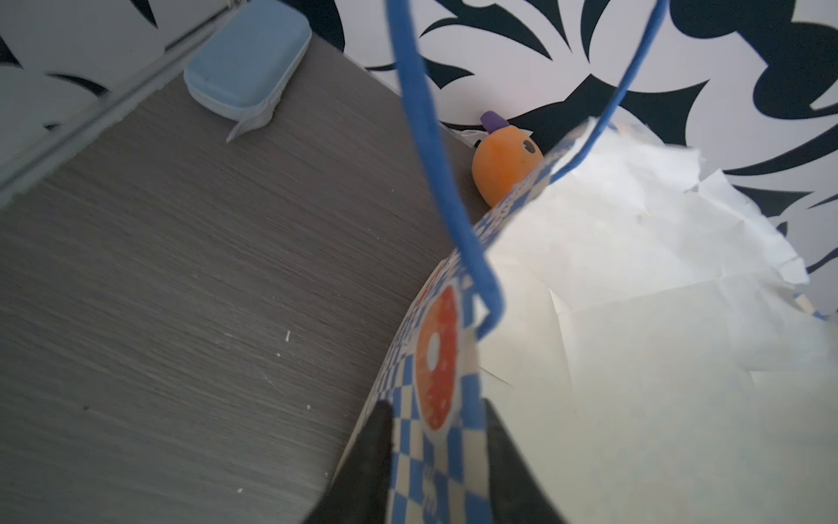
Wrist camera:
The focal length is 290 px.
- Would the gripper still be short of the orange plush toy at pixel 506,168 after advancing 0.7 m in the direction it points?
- Nope
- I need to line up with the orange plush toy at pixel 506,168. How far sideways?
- Right 11 cm
